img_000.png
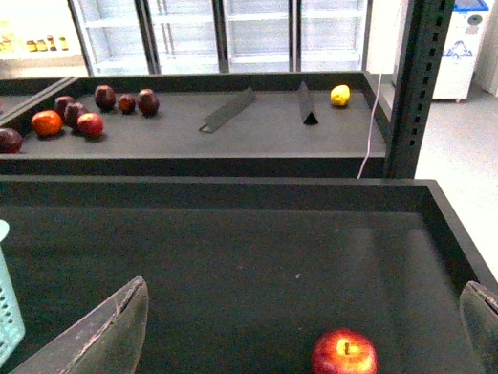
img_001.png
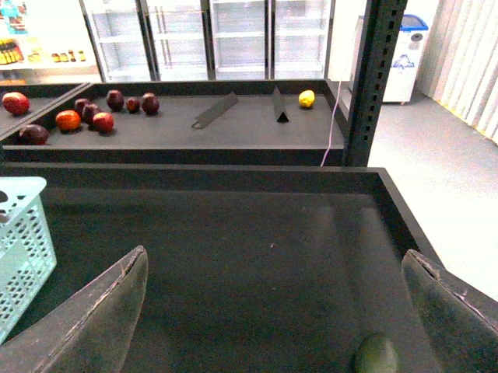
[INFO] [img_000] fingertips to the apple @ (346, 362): 41cm
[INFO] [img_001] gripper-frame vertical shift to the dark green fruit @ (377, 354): 34cm down
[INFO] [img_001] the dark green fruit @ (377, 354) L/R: right
